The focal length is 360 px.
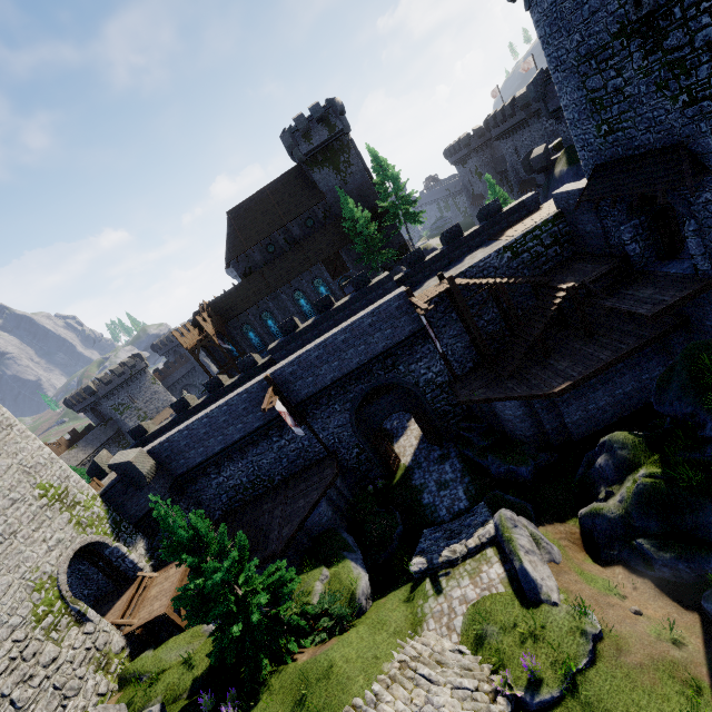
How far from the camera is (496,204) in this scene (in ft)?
78.3

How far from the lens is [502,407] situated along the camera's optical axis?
19453 mm

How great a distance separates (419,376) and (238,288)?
102ft

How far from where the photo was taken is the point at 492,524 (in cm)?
1474

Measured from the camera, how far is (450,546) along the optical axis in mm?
15000

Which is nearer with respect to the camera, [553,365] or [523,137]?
[553,365]

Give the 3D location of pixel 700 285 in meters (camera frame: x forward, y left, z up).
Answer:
(14.43, -13.96, 2.86)

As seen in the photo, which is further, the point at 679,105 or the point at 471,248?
the point at 471,248

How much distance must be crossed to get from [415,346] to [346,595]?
13704 mm

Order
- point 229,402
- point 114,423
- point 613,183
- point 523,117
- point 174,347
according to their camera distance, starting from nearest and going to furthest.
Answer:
point 613,183
point 229,402
point 523,117
point 114,423
point 174,347

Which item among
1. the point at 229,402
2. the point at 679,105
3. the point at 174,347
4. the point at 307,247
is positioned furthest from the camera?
the point at 174,347

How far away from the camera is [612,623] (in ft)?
34.1

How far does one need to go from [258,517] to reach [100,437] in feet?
173

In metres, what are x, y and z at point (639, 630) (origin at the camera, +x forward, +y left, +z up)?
(10.20, -8.11, -7.86)

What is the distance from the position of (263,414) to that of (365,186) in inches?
1352

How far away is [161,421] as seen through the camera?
2628 inches

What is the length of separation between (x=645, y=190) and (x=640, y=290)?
175 inches

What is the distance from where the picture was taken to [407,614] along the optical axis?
13.4 metres

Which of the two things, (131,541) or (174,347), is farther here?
(174,347)

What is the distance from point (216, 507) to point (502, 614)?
1975 cm

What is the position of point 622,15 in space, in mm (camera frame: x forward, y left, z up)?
(12305, -9209, 11786)

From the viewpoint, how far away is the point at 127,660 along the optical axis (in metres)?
15.2

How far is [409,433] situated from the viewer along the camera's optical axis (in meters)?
28.2
